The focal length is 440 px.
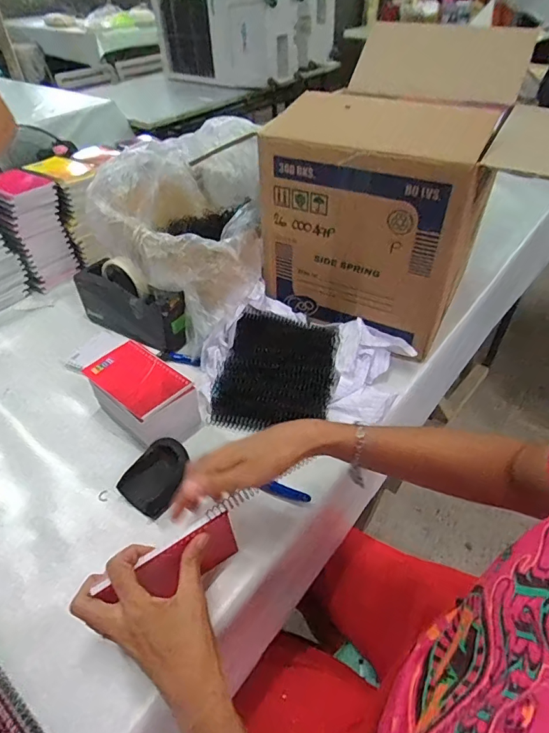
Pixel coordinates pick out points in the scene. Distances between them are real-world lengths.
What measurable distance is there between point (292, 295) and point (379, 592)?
451 mm

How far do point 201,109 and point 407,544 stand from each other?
2123 mm

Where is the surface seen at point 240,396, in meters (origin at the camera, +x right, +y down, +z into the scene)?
(-0.047, 0.041, 0.604)

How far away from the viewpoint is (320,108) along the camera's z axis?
2.121ft

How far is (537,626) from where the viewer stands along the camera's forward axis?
0.26 metres

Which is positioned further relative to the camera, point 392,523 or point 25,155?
point 25,155

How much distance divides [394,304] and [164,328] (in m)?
0.35

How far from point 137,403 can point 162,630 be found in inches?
10.19

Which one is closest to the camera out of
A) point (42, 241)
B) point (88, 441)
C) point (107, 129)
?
point (88, 441)

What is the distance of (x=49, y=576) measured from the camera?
17.95 inches

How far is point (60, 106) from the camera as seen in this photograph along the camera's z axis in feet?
6.92

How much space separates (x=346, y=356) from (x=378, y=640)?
387 millimetres

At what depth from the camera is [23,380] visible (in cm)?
66.2

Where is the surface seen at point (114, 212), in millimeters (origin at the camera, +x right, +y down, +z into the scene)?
(-247, -237, 678)

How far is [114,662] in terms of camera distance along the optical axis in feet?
1.30

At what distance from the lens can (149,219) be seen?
759 mm

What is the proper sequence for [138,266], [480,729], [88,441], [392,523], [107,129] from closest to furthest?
[480,729]
[88,441]
[138,266]
[392,523]
[107,129]

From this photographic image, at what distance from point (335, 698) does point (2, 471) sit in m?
0.50

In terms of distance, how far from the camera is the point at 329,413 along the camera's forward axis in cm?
59.7

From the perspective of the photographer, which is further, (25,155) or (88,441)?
(25,155)

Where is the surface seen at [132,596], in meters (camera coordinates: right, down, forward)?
(-0.116, 0.188, 0.360)

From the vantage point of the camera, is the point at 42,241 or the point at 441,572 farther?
the point at 42,241

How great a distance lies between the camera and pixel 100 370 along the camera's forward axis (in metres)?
0.57
